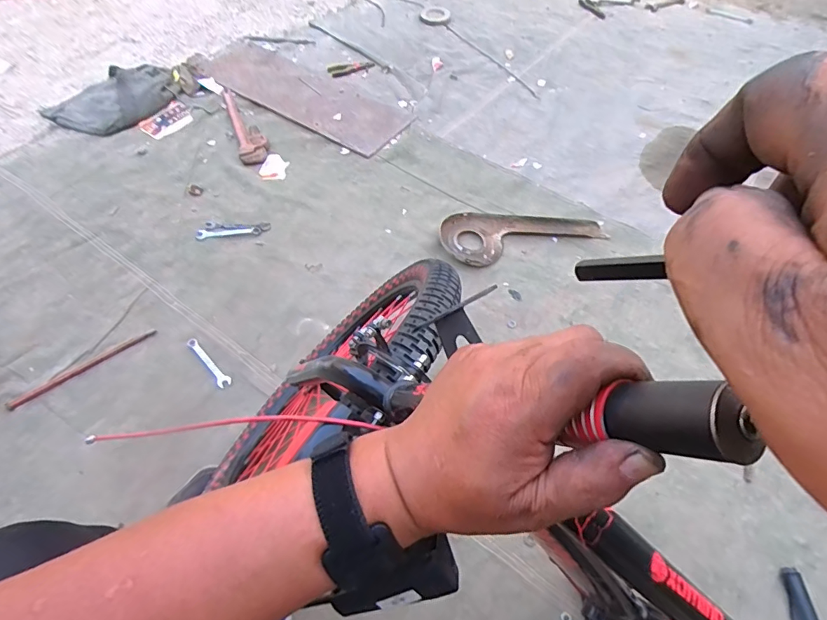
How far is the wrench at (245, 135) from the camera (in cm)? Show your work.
Opposite edges: (227, 89), (248, 165)
Physical size across the line of sight ≈ 22.5 cm
Apparent size = √((248 − 227)² + (165 − 89)²) = 79 px
Focal length ≈ 460 px
Depth = focal length × physical size ÷ apparent size = 460 × 22.5 ÷ 79 = 131.0 cm
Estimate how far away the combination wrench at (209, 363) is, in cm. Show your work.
Opposite edges: (187, 341), (228, 386)
Physical size across the line of sight ≈ 12.5 cm
Apparent size = √((228 − 187)² + (386 − 341)²) = 61 px
Depth = focal length × physical size ÷ apparent size = 460 × 12.5 ÷ 61 = 94.3 cm
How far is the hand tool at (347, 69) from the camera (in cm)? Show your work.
Opposite edges: (327, 72), (374, 64)
Physical size across the line of sight ≈ 15.5 cm
Apparent size = √((374 − 327)² + (72 − 64)²) = 48 px
Depth = focal length × physical size ÷ apparent size = 460 × 15.5 ÷ 48 = 148.5 cm
